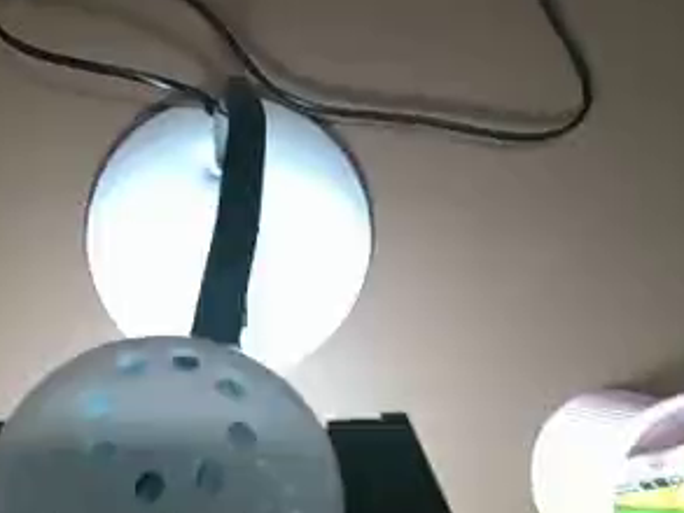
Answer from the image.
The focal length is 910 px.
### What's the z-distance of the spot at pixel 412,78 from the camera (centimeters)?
Around 46.6cm

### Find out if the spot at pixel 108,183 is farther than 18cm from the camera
Yes

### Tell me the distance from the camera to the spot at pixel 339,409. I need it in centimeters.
Around 44.6cm

